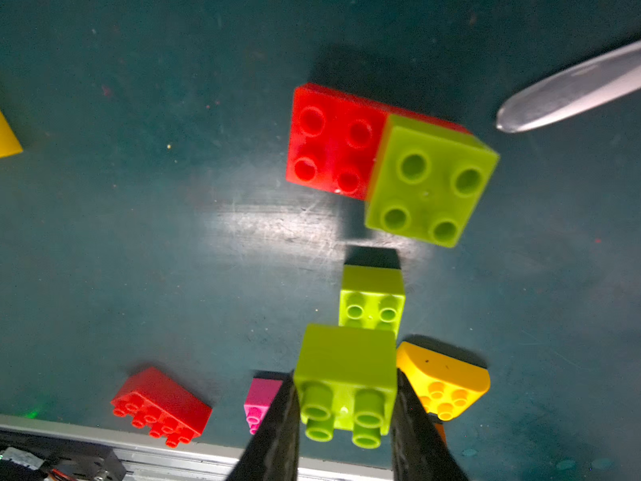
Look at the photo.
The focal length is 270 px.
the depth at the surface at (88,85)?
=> About 11.4 centimetres
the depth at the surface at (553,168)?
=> About 10.5 centimetres
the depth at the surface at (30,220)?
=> About 15.6 centimetres
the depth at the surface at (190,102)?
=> About 11.1 centimetres
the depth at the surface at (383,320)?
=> About 12.9 centimetres
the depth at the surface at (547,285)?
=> About 13.4 centimetres
